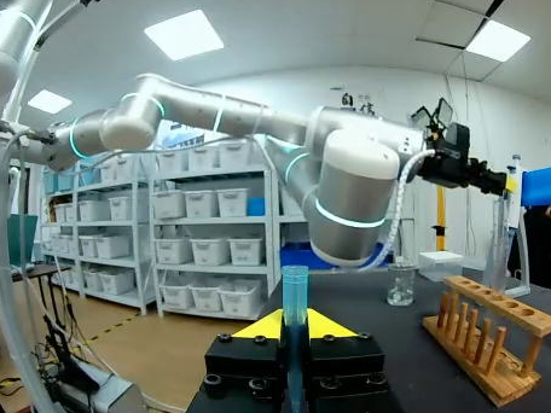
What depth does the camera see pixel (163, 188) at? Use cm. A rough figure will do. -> roughly 266 cm
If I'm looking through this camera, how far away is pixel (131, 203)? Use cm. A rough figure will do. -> roughly 236 cm
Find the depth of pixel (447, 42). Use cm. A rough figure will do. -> roughly 172 cm
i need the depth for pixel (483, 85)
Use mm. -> roughly 2195 mm
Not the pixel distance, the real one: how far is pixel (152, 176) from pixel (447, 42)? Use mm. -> roughly 3239 mm
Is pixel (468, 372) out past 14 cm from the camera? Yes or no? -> yes
